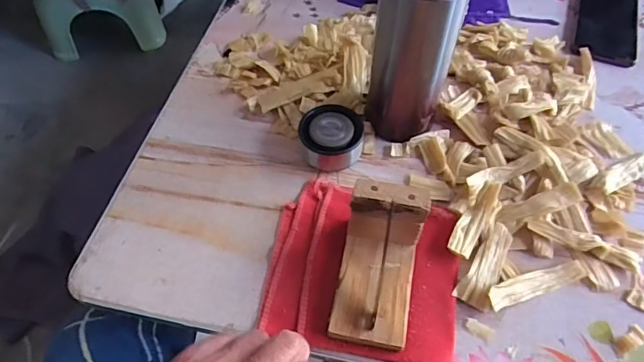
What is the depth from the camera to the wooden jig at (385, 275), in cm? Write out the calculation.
Edge pixels: (394, 183), (364, 344)
Actual size across the line of sight ≈ 13.0 cm
Size in pixels = sqrt((394 - 364)^2 + (344 - 183)^2) = 164 px
Focal length ≈ 470 px
Distance = focal length * actual size / size in pixels = 470 * 13.0 / 164 = 37.3 cm
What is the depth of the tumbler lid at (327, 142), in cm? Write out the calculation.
Edge pixels: (331, 104), (331, 172)
Actual size across the line of sight ≈ 6.8 cm
Size in pixels = 172 - 104 = 68 px
Distance = focal length * actual size / size in pixels = 470 * 6.8 / 68 = 47.0 cm
